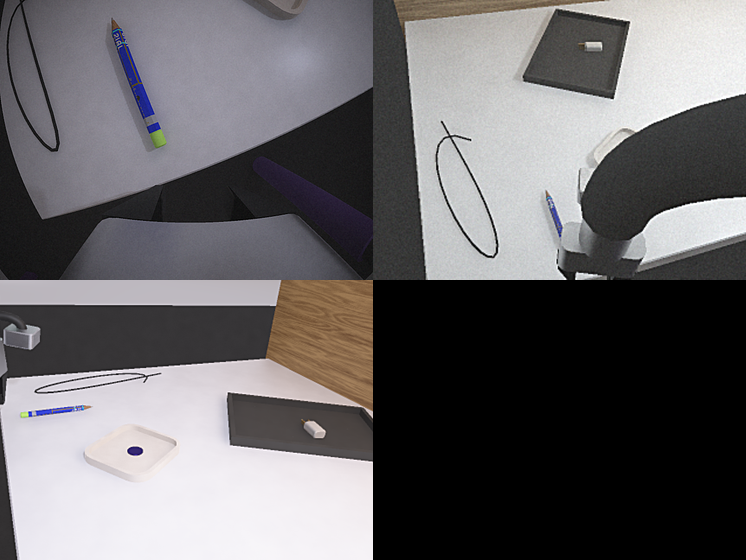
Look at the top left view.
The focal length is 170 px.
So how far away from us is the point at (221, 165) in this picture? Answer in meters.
Maybe 0.811 meters.
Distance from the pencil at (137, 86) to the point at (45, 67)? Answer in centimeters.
Around 11.7 centimeters, point to point.
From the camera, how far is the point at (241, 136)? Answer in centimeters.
Approximately 13.7 centimeters.
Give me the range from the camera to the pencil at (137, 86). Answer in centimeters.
It's about 12.2 centimeters away.
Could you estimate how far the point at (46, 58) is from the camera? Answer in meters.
I'd estimate 0.124 meters.
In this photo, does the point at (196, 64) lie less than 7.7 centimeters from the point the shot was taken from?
no
